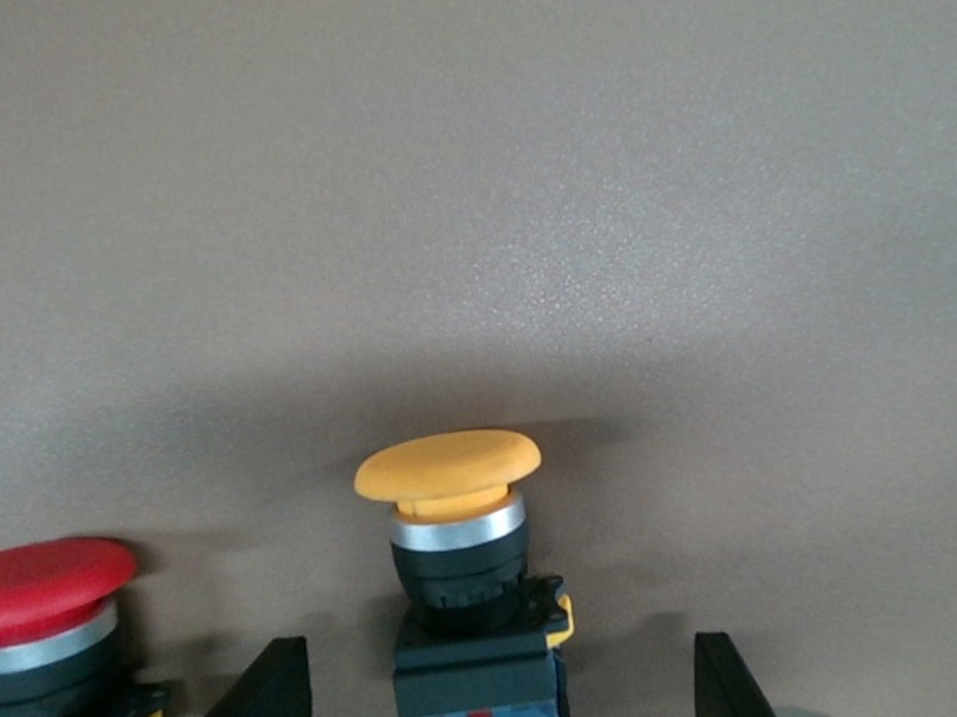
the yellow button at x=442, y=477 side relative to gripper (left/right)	left
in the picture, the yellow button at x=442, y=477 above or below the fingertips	above
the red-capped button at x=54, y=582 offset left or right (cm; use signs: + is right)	-9.6
